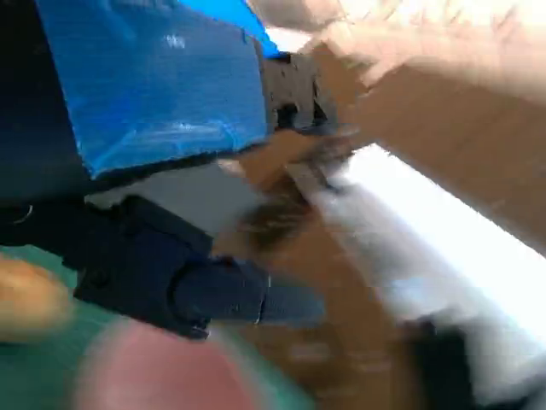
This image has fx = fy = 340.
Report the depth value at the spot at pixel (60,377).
roughly 0.306 m
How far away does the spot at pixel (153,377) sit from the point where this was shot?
roughly 0.361 m
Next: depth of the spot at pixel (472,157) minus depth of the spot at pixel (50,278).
roughly 1.222 m
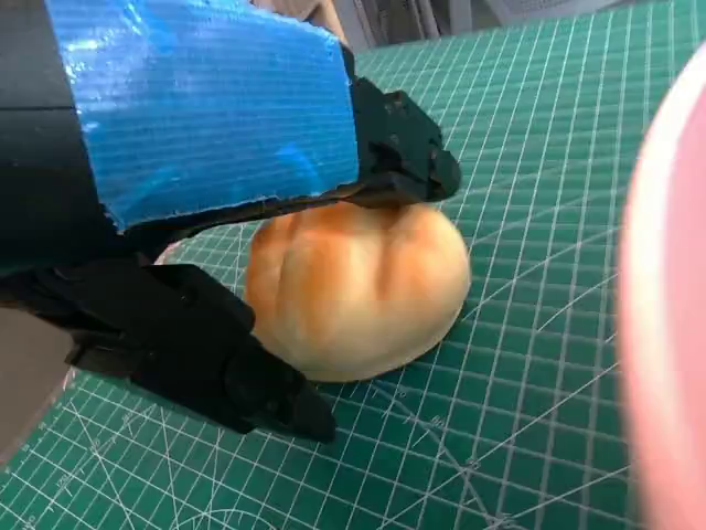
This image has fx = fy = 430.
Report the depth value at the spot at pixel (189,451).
roughly 0.153 m
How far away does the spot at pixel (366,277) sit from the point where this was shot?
roughly 0.122 m
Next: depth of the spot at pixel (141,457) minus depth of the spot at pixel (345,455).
roughly 0.026 m
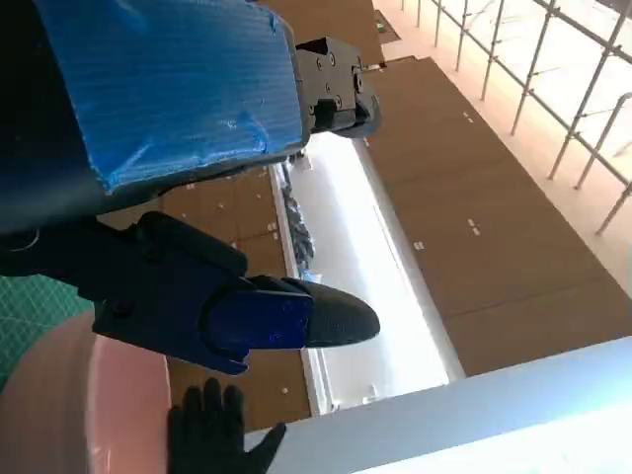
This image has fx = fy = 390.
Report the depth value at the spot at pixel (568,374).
roughly 0.740 m
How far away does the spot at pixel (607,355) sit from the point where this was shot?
roughly 0.747 m
